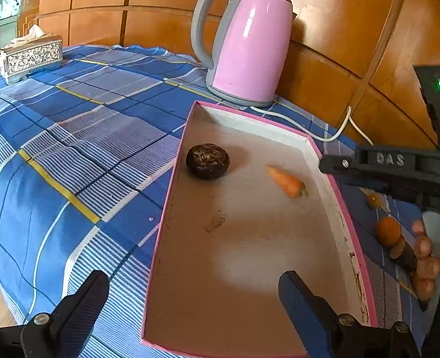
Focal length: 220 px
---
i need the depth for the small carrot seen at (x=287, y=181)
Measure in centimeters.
Approximately 24.3 centimetres.

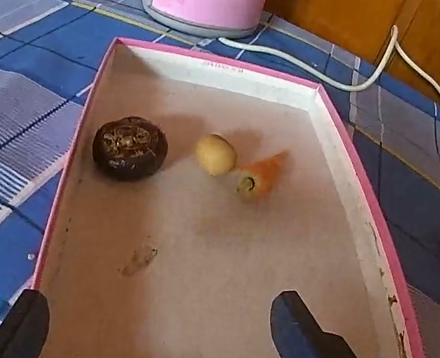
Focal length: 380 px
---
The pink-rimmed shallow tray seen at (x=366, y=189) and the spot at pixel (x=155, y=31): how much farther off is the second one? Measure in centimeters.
Approximately 13.1 centimetres.

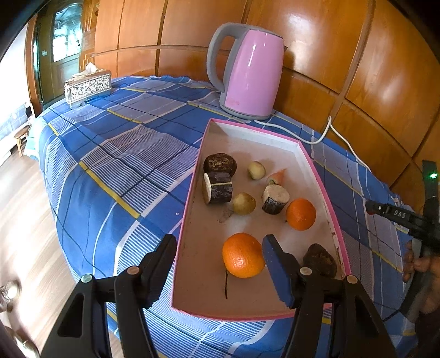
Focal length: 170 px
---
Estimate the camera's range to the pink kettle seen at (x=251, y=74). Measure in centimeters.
Approximately 30.5 centimetres.

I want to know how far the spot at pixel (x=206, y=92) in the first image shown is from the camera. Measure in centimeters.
Approximately 41.0 centimetres.

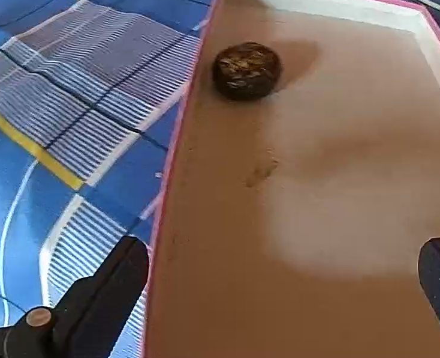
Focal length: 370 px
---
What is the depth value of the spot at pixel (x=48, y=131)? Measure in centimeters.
Approximately 20.9 centimetres.

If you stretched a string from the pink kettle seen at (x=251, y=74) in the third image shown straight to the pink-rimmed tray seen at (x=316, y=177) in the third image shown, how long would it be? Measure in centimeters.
Approximately 26.1 centimetres.

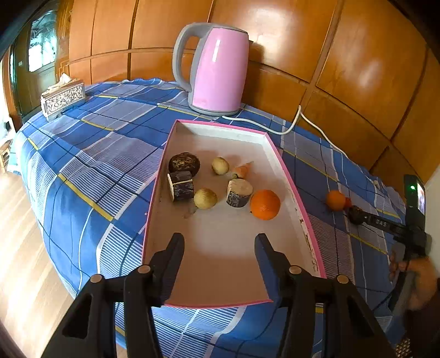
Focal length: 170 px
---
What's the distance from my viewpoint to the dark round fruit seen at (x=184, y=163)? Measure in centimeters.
Approximately 22.0 centimetres.

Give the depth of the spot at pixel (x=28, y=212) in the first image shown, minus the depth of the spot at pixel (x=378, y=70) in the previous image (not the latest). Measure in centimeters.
-9.7 centimetres.

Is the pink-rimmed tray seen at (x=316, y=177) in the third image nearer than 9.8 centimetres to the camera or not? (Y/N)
N.

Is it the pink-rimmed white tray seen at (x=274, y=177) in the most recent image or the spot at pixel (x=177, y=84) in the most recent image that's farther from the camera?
The spot at pixel (x=177, y=84) in the most recent image.

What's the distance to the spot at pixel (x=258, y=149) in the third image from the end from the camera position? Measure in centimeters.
Approximately 29.3 centimetres.

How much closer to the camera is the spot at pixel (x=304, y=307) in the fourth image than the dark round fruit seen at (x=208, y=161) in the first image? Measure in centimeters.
6.3 centimetres.

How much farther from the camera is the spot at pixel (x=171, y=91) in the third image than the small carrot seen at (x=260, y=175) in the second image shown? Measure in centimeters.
23.1 centimetres.

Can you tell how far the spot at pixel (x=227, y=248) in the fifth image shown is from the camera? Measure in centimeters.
Approximately 17.7 centimetres.

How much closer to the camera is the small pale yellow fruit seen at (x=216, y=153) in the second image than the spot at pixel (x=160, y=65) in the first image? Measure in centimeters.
27.6 centimetres.

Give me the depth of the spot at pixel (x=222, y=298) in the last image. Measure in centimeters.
Approximately 13.9 centimetres.

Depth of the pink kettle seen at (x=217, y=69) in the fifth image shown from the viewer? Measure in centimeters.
Approximately 30.9 centimetres.

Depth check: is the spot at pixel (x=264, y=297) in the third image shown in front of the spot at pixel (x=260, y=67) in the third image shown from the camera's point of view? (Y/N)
Y.

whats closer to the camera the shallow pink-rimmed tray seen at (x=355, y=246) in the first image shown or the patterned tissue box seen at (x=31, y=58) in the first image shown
The shallow pink-rimmed tray.

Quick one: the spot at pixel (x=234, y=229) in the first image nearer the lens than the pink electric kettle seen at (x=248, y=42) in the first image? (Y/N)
Y.

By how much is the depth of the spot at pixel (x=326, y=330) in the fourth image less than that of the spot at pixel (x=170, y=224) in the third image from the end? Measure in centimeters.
2.2 centimetres.

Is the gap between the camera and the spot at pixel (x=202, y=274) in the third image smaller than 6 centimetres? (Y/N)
N.

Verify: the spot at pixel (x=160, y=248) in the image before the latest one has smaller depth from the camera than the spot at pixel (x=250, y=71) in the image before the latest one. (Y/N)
Y.

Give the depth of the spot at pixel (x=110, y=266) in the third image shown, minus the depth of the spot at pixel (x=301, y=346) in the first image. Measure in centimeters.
2.8 centimetres.

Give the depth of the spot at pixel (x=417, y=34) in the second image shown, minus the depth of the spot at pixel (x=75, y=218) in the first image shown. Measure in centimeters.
32.1 centimetres.

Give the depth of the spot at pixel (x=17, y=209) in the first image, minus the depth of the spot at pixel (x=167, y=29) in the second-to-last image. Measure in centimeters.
-12.6 centimetres.

